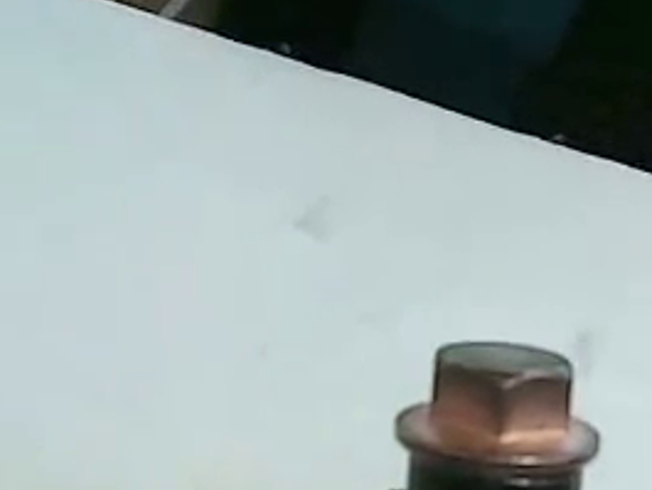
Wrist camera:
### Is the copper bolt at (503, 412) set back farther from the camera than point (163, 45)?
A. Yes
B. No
B

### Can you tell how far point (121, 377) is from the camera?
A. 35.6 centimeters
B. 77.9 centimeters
A

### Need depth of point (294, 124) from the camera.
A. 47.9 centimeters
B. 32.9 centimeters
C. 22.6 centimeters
A

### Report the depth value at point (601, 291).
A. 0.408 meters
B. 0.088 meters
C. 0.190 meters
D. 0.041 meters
A

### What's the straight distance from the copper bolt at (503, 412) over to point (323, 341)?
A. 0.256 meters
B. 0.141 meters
A

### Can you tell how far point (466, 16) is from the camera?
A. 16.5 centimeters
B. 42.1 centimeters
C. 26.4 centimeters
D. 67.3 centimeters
D

